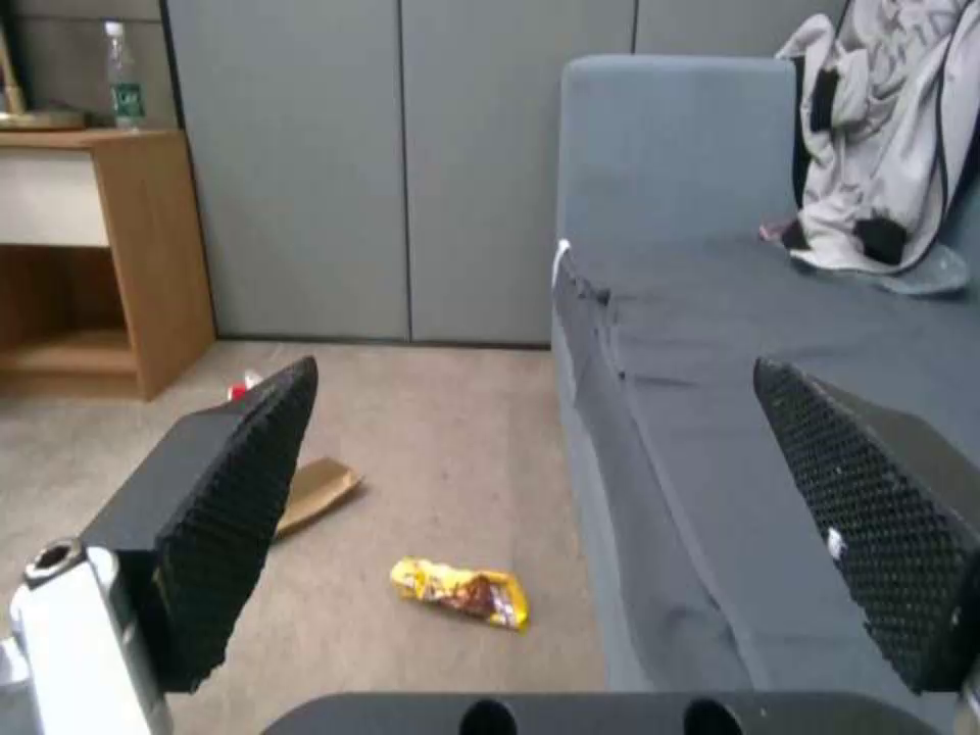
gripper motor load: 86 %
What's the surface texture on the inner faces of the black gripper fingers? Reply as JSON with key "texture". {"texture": "bumpy grid"}
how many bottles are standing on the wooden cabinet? one
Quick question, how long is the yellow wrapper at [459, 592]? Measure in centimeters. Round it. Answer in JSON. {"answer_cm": 20}
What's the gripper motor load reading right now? The gripper motor load is 86 %.
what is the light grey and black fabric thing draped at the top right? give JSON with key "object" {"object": "jacket"}
